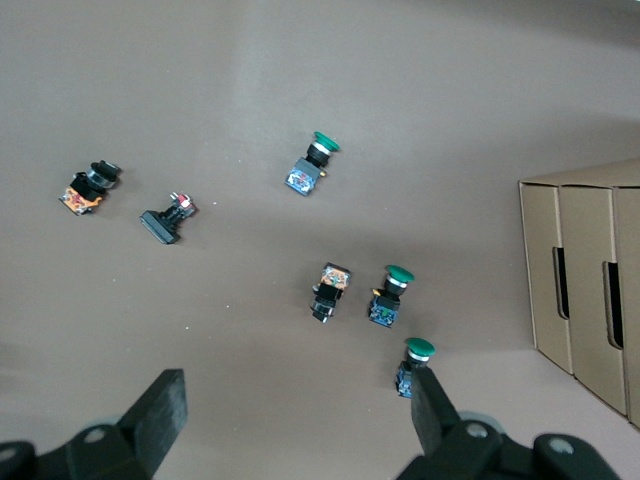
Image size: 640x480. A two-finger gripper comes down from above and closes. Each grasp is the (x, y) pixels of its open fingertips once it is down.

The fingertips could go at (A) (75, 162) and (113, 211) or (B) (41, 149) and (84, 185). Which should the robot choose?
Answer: A

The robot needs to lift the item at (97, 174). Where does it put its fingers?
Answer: [[77, 170], [111, 200]]

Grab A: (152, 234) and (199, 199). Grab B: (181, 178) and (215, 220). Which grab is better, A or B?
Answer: A

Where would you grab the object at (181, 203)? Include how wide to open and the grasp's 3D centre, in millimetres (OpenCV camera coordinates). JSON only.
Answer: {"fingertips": [[145, 230], [202, 200]], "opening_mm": 89, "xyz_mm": [-200, -35, 519]}

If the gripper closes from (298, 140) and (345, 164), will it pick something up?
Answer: Yes

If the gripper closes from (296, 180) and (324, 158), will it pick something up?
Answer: No

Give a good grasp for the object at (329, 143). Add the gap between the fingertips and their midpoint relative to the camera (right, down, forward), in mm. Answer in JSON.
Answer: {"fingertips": [[295, 153], [331, 177]], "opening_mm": 57, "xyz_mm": [-12, -100, 508]}

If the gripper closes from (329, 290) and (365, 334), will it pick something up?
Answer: No

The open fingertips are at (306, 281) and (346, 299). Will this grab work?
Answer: Yes

